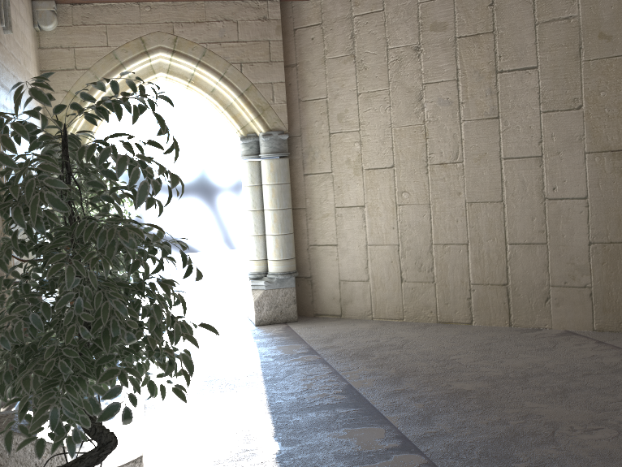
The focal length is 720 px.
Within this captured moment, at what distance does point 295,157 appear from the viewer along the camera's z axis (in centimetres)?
682

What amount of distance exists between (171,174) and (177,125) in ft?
20.8

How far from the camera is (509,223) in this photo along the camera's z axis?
5.81m

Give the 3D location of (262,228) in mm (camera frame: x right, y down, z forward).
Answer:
(-452, -45, 6708)

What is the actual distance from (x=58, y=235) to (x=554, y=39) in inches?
180

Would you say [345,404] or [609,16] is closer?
[345,404]

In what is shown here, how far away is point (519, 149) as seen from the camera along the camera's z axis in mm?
5722

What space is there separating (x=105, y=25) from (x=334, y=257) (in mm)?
2888

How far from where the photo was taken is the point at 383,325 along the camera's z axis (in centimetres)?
627

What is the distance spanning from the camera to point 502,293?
590 centimetres

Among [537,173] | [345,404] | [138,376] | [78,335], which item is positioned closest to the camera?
[138,376]

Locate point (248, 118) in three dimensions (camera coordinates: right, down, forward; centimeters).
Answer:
(-58, -105, 658)

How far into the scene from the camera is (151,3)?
20.5 feet

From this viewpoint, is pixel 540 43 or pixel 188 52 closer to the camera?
pixel 540 43

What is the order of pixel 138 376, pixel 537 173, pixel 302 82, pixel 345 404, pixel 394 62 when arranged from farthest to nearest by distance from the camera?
pixel 302 82 → pixel 394 62 → pixel 537 173 → pixel 345 404 → pixel 138 376

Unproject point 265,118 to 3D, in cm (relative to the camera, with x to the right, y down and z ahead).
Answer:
(-41, -104, 653)

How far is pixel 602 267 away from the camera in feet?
18.0

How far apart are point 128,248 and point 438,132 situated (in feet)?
14.7

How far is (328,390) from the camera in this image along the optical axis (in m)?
4.40

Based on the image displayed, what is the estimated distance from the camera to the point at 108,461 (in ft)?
10.2

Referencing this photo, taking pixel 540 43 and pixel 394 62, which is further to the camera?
pixel 394 62

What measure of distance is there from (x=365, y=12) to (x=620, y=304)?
318 cm

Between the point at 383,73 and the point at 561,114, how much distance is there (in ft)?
5.07
